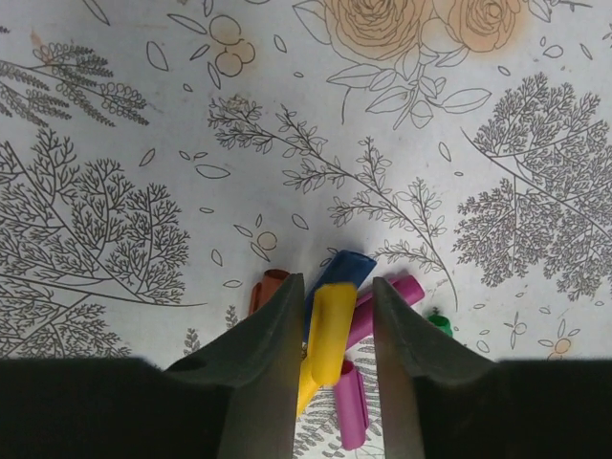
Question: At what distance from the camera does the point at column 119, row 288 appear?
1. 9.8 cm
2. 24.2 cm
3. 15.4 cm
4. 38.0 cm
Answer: 3

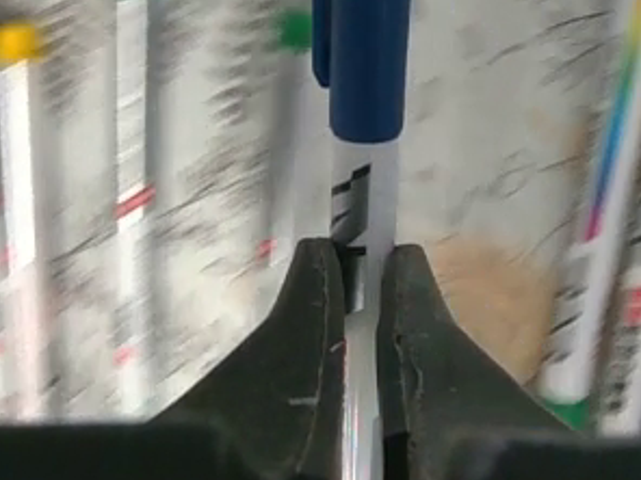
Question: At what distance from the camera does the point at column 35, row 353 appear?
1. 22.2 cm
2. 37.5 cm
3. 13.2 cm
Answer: 1

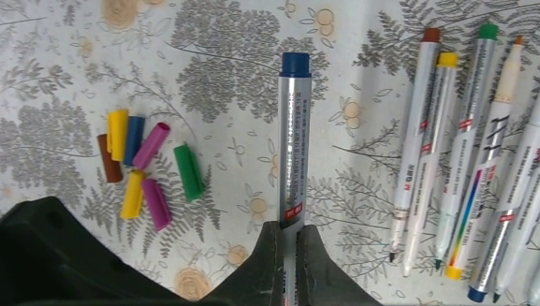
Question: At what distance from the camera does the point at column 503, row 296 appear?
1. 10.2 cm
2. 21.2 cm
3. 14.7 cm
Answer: 2

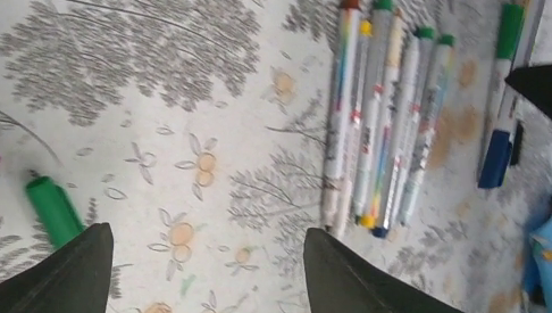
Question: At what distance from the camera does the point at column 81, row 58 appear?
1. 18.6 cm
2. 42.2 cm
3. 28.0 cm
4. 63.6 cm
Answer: 1

